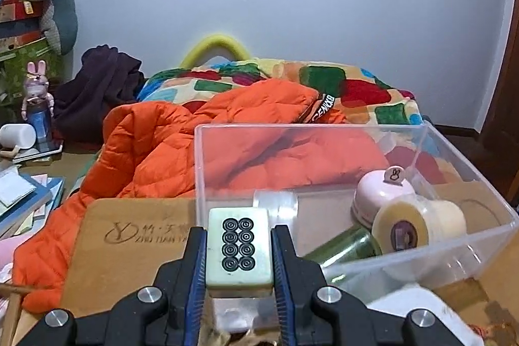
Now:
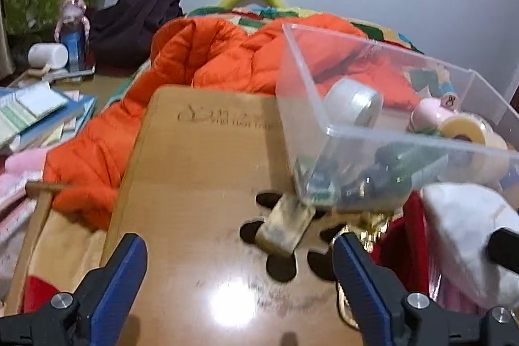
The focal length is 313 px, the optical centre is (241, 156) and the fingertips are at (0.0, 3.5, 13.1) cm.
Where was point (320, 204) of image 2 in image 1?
[234, 330]
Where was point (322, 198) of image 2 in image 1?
[234, 328]
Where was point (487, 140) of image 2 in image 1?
[430, 226]
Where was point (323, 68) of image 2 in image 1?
[244, 162]
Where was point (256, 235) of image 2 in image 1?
out of view
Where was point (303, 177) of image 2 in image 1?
[214, 307]
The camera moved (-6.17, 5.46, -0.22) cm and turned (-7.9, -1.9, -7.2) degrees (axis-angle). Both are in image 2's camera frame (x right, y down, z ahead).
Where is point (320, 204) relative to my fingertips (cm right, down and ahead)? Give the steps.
In image 1: (234, 330)
Lens distortion: large, but it mostly cancels out here
Corrected for the turn = (234, 330) rotated by (7.9, 1.9, 7.2) degrees = (227, 276)
Disparity in x = 227 - 320 = -93 px
Pixels from centre = 227 - 241 = -14 px
Depth = (focal length * move right - pixels from centre * move ahead) / disparity = (313 * (-6.17) - (-14) * (-0.22)) / (-93) = (-1931.21 - 3.08) / (-93) = -1934.29 / (-93) = 20.8 cm
Right of the camera ~ 5.5 cm
Down from the camera ~ 3.3 cm
Offset = (right, down, depth) - fingertips = (5.5, 3.3, 20.8) - (0.0, 3.5, 13.1) = (5.5, -0.2, 7.7) cm
Between the fingers? no
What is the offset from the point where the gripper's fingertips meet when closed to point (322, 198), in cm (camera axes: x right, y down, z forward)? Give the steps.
In image 1: (234, 328)
Lens distortion: large, but it mostly cancels out here
Corrected for the turn = (234, 328) rotated by (7.9, 1.9, 7.2) degrees = (227, 274)
Disparity in x = 227 - 322 = -95 px
Pixels from centre = 227 - 241 = -14 px
Depth = (focal length * move right - pixels from centre * move ahead) / disparity = (313 * (-6.17) - (-14) * (-0.22)) / (-95) = (-1931.21 - 3.08) / (-95) = -1934.29 / (-95) = 20.4 cm
Right of the camera ~ 5.5 cm
Down from the camera ~ 2.8 cm
Offset = (right, down, depth) - fingertips = (5.5, 2.8, 20.4) - (0.0, 3.5, 13.1) = (5.5, -0.7, 7.3) cm
Between the fingers? no
